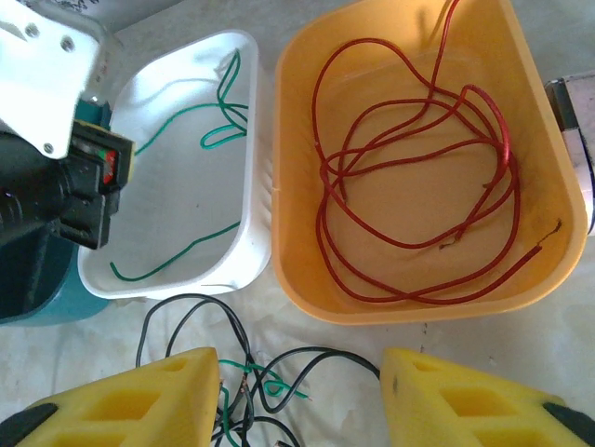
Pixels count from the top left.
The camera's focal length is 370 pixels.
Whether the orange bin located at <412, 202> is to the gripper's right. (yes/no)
Yes.

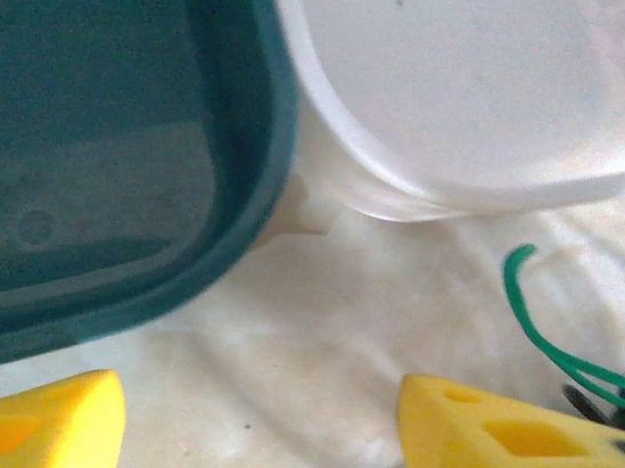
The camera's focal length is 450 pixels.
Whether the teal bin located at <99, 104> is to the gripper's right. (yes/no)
No.

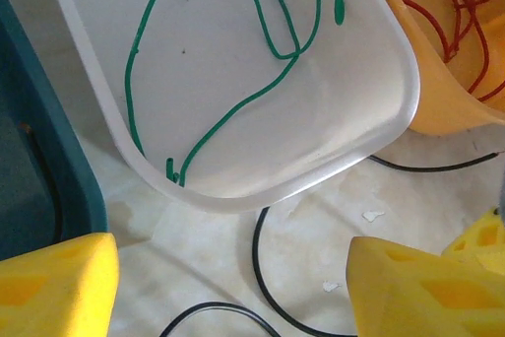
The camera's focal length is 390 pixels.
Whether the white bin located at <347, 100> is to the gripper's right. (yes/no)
Yes.

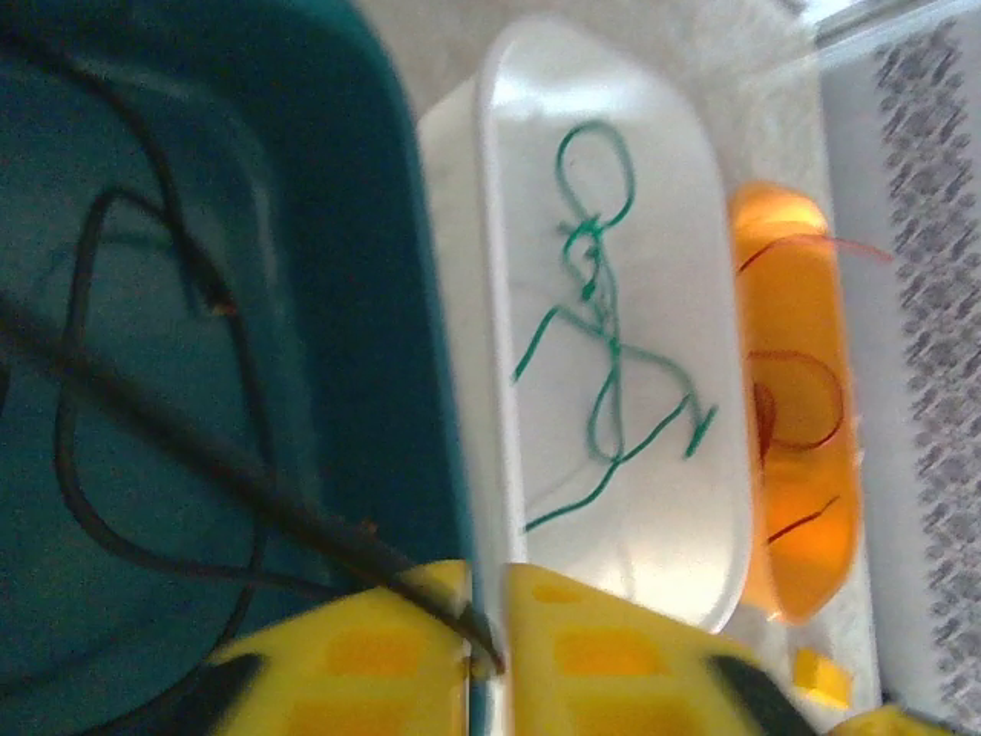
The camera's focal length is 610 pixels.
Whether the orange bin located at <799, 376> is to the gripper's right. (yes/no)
Yes.

